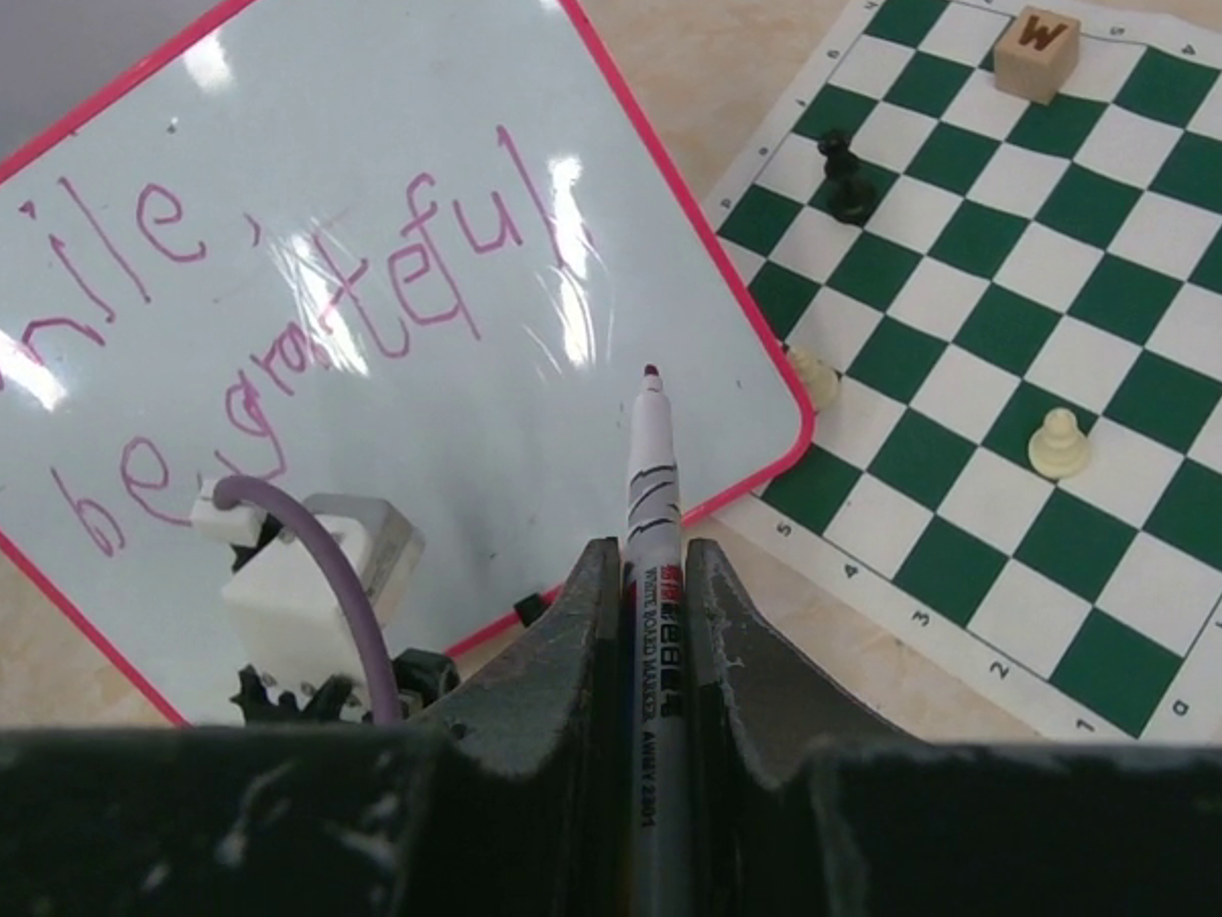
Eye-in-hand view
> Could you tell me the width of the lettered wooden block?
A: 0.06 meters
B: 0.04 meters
B
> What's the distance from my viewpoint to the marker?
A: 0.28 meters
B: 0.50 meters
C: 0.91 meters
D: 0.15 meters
D
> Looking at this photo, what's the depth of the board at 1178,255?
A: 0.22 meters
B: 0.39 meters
B
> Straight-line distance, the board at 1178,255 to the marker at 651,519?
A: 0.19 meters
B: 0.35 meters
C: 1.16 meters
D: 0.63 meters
B
